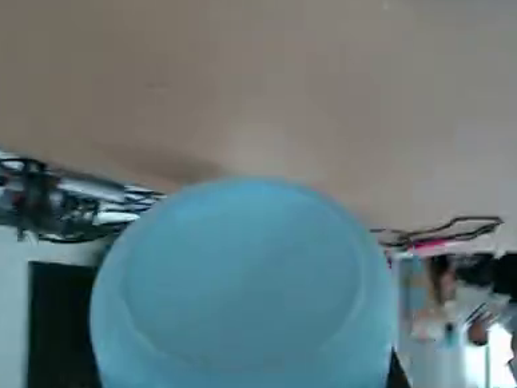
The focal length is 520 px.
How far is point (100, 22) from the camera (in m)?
0.303
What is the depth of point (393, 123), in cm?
43.6
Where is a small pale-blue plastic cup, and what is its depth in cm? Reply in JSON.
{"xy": [246, 316], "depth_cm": 9.2}
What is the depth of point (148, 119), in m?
0.456
